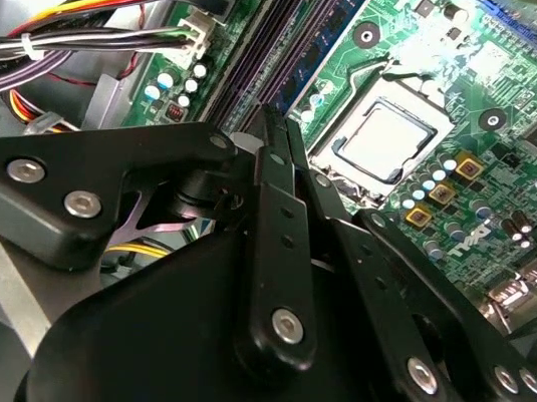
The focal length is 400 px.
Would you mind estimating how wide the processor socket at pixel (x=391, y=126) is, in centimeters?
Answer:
Around 6 cm across.
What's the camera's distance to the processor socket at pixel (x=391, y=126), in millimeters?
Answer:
Depth: 193 mm.
